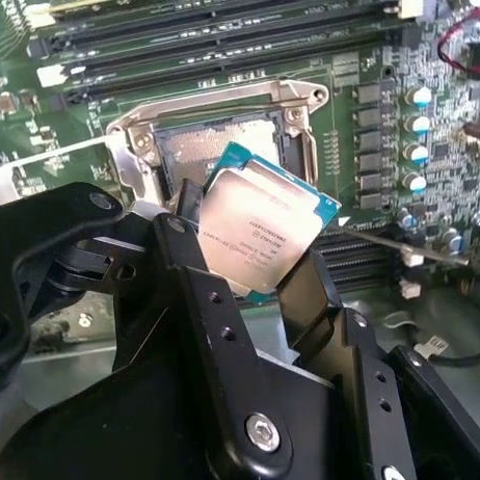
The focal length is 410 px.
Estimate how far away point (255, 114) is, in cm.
18.6
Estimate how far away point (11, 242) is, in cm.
7.6
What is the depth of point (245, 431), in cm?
6.1
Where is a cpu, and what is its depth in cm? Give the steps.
Position in the image: (262, 229)
Opposite edges: (205, 193), (303, 254)
Apparent size = √((303 − 205)² + (254 − 193)²) = 115 px
Real size ≈ 4.1 cm
Distance = focal length × real size / apparent size = 410 × 4.1 / 115 = 14.6 cm
